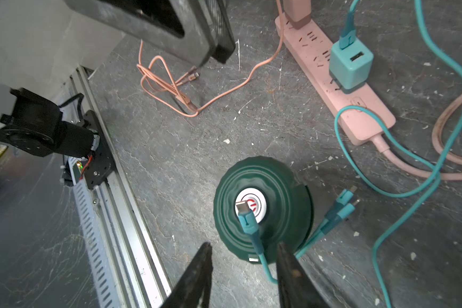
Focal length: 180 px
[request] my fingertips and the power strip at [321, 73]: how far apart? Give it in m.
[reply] About 0.227 meters.
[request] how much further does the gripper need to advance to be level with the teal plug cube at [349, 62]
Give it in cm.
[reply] About 14.1 centimeters.
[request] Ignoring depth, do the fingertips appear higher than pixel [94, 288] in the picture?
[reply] Yes.
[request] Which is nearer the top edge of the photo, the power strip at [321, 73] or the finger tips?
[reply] The power strip at [321, 73].
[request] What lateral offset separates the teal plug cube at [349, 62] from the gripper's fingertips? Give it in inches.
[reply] Right: 4.1 inches.
